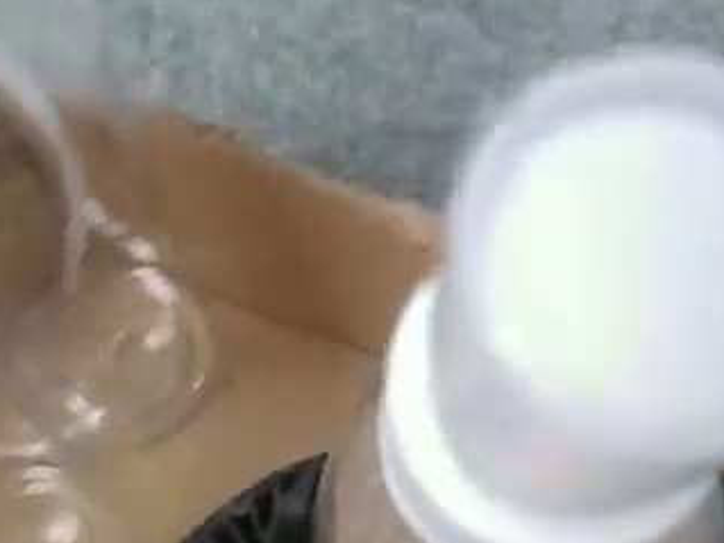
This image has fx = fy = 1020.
Input: Which is further off, the spot at pixel (309, 510) or the spot at pixel (416, 130)?
Output: spot at pixel (416, 130)
Input: Which of these two is further from the camera: the spot at pixel (298, 514), the spot at pixel (262, 51)?
Output: spot at pixel (262, 51)
Input: Estimate depth: the spot at pixel (391, 103). Answer in centimeters. Digits only.
Output: 33
